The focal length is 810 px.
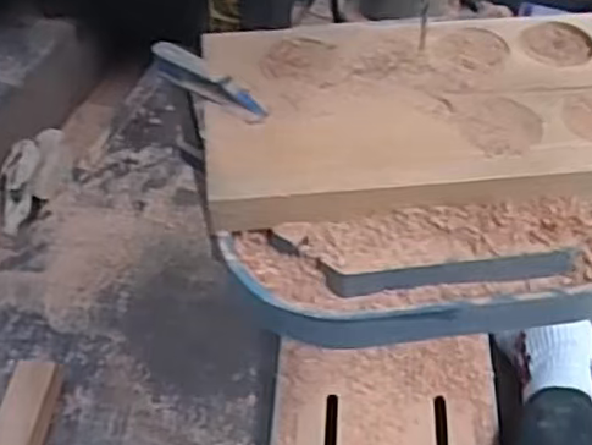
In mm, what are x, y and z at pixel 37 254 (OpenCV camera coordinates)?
(-337, 42, 1099)

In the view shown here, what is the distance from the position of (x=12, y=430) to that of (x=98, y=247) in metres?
0.292

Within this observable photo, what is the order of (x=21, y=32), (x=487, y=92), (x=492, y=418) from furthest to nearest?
(x=21, y=32) > (x=492, y=418) > (x=487, y=92)

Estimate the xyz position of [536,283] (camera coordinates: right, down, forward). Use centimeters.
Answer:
(13.1, 3.3, 43.1)

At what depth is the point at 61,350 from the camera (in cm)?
98.5

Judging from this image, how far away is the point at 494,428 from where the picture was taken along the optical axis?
82.5 cm

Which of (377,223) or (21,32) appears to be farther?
(21,32)

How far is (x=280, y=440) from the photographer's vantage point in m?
0.828

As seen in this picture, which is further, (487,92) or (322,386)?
(322,386)

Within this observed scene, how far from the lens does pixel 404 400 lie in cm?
85.0

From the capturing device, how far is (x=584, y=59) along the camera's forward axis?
1.636 ft

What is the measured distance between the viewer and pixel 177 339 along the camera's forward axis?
983mm

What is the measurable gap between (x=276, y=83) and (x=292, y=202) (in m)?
0.094

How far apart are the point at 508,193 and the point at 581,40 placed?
5.68 inches

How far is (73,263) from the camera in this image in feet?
3.548

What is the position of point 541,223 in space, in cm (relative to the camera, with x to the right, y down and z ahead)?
(13.4, 0.0, 43.0)

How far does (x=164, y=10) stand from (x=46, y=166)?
31.9 cm

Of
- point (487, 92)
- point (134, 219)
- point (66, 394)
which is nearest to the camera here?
point (487, 92)

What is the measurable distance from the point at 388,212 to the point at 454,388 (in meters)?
0.472

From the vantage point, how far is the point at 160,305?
3.345 ft

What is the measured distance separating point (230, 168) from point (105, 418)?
56.9 centimetres

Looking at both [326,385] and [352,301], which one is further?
[326,385]

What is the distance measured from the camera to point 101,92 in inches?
59.85
